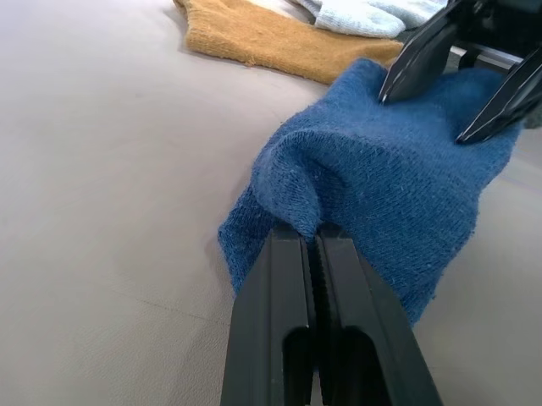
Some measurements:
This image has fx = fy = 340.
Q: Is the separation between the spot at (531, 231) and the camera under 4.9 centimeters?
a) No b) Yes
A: a
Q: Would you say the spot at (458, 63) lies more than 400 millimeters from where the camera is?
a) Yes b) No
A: b
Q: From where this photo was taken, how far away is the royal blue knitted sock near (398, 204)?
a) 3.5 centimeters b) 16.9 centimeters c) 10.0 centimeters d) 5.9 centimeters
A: c
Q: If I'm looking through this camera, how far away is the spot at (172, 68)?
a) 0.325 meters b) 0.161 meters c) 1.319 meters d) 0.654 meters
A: b
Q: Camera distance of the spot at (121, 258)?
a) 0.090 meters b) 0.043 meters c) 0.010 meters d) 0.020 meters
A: a
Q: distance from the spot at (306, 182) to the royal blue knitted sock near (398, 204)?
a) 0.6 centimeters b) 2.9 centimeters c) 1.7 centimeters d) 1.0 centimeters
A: b
